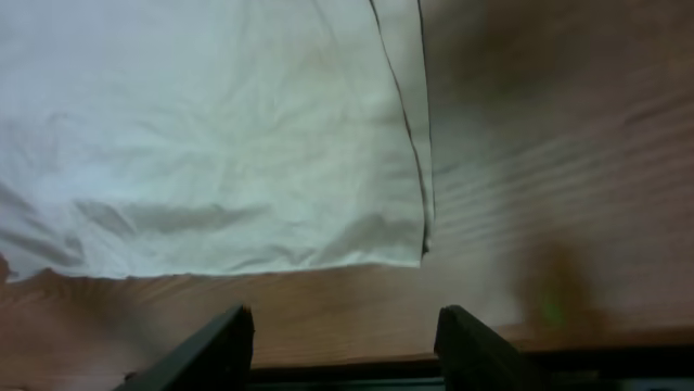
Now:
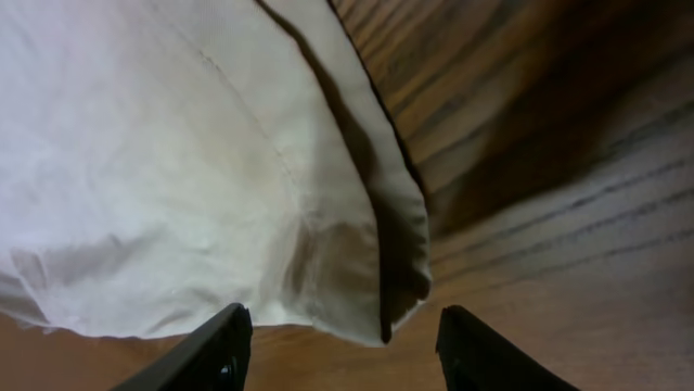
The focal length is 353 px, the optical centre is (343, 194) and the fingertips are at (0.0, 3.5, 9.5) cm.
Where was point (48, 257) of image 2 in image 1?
[131, 211]
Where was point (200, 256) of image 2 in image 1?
[289, 226]
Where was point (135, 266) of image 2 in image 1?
[236, 227]
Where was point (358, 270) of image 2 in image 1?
[412, 238]
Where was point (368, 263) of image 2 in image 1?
[417, 235]
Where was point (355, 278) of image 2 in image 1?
[410, 240]
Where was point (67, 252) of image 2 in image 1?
[158, 210]
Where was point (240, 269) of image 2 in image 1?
[316, 237]
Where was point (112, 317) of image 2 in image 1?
[202, 258]
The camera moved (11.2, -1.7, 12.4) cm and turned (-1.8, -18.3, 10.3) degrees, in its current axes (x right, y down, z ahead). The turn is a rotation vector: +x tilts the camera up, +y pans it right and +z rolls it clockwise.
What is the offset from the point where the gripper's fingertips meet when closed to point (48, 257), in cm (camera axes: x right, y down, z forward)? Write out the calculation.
In image 1: (131, 211)
Lens distortion: small
Without the rotation = (131, 211) rotated by (1.8, 18.3, -10.3) degrees = (268, 222)
Shift in x = 268 - 48 = 220 px
Pixels from centre = 268 - 343 = -75 px
Depth = (focal length * move right - pixels from centre * move ahead) / shift = (353 * 11.2 - (-75) * 12.4) / 220 = (3953.6 - (-930)) / 220 = 4883.6 / 220 = 22.2 cm
Right of the camera ≈ -18.8 cm
Down from the camera ≈ 4.1 cm
Offset = (right, down, depth) - fingertips = (-18.8, 4.1, 22.2) - (0.0, 3.5, 9.5) = (-18.8, 0.6, 12.7) cm
Would closing now pinch that exact spot? no
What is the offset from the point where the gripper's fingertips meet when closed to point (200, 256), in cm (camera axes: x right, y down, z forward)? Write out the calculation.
In image 1: (289, 226)
Lens distortion: small
Without the rotation = (289, 226) rotated by (1.8, 18.3, -10.3) degrees = (408, 214)
Shift in x = 408 - 200 = 208 px
Pixels from centre = 408 - 343 = 65 px
Depth = (focal length * move right - pixels from centre * move ahead) / shift = (353 * 11.2 - 65 * 12.4) / 208 = (3953.6 - 806) / 208 = 3147.6 / 208 = 15.1 cm
Right of the camera = (x - centre x) * depth / focal length = (200 - 343) * 15.1 / 353 = -6.1 cm
Down from the camera = (y - centre y) * depth / focal length = (256 - 194) * 15.1 / 353 = 2.7 cm
Offset = (right, down, depth) - fingertips = (-6.1, 2.7, 15.1) - (0.0, 3.5, 9.5) = (-6.1, -0.8, 5.6) cm
Would closing now pinch that exact spot? no
